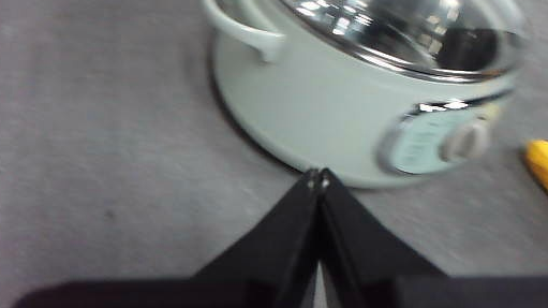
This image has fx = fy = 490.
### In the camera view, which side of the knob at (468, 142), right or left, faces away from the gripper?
right

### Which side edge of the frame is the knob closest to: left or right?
right

